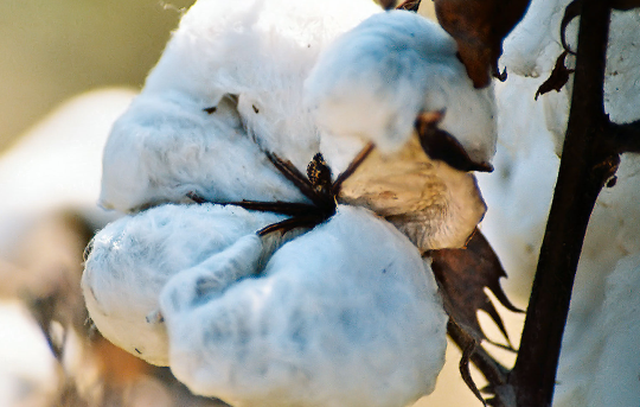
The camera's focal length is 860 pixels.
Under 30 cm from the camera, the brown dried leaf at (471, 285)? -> Yes
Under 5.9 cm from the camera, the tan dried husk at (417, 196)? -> No
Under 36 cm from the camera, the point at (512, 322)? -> Yes
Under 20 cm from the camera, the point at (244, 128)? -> Yes
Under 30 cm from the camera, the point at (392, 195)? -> Yes
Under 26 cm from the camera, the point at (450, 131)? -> Yes
